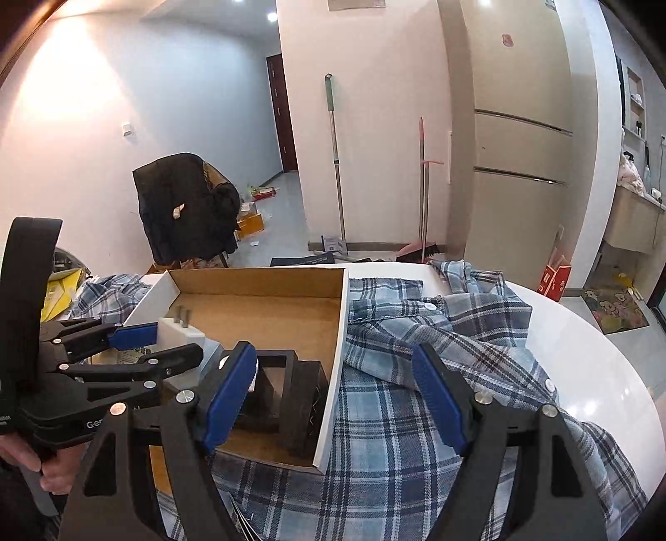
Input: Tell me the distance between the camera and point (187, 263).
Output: 1.79 metres
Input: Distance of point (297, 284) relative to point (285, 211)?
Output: 2.44 metres
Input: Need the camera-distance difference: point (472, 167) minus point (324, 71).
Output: -0.22 metres
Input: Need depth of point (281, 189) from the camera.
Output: 3.28 metres
